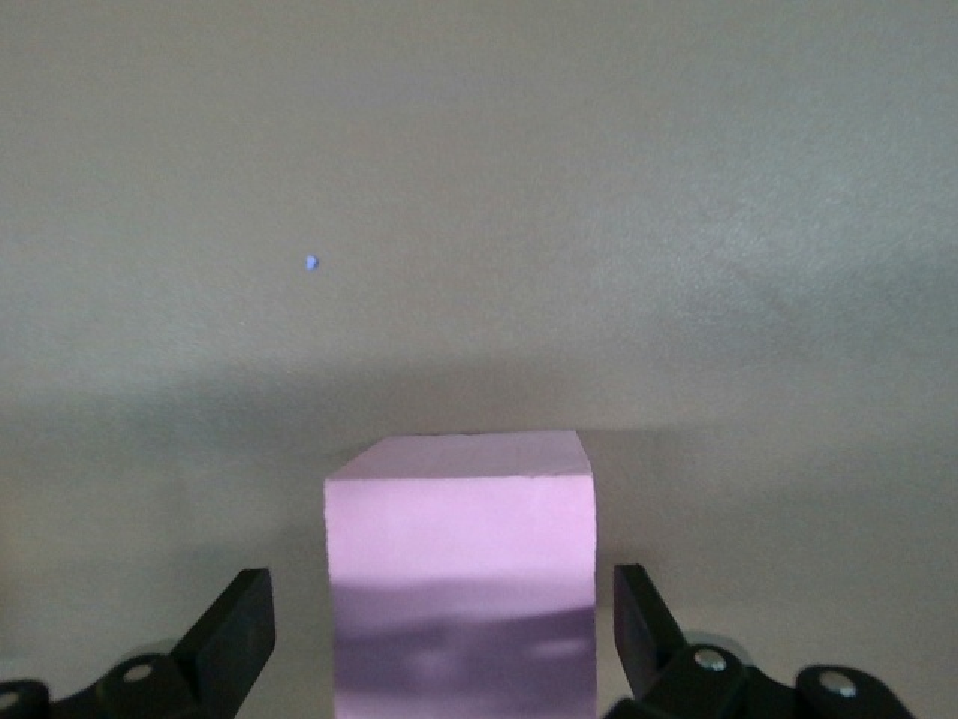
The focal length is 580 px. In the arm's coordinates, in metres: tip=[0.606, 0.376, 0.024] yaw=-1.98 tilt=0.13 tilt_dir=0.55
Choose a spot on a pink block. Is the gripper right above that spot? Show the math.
Pink block: pixel (460, 538)
Spot straight below the gripper: (444, 572)
Gap right in the image ≈ 0.009 m
Gap up in the image ≈ 0.020 m
Image right, in the arm's axes = (cos(yaw), sin(yaw)) = (cos(-1.98), sin(-1.98)) = (-0.398, -0.917)
Image up, in the arm's axes = (-sin(yaw), cos(yaw)) = (0.917, -0.398)
Move = gap right * image right + gap up * image up = 0.009 * (-0.398, -0.917) + 0.020 * (0.917, -0.398) = (0.015, -0.016) m
Target = tip + move = (0.606, 0.376) + (0.015, -0.016) = (0.621, 0.360) m
Length of the move = sqrt(0.015^2 + (-0.016)^2) = 0.022 m
Lined up (within 0.02 m)? 0.022 >= 0.02, so no
